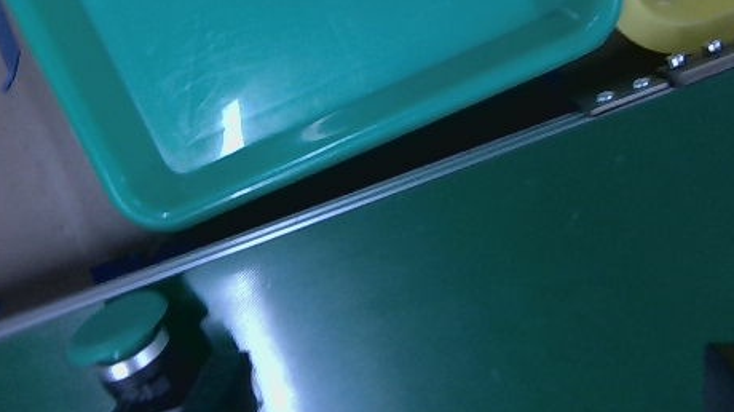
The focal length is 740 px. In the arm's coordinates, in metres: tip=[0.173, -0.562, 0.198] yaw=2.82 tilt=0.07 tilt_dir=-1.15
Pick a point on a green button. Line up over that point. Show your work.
Green button: pixel (125, 324)
Spot straight below the gripper: (464, 222)
Error right in the picture ≈ -0.136 m
Error up in the picture ≈ -0.039 m
Picture right, in the arm's axes = (cos(yaw), sin(yaw)) = (cos(2.82), sin(2.82)) = (-0.949, 0.316)
Picture up, in the arm's axes = (-sin(yaw), cos(yaw)) = (-0.316, -0.949)
Move = error right × picture right + error up × picture up = -0.136 × (-0.949, 0.316) + (-0.039) × (-0.316, -0.949) = (0.141, -0.006) m
Target = tip + move = (0.173, -0.562) + (0.141, -0.006) = (0.314, -0.568) m
Distance to move = √(0.141² + (-0.006)²) = 0.141 m
Lined up before moving (within 0.02 m)? 0.141 ≥ 0.02, so no
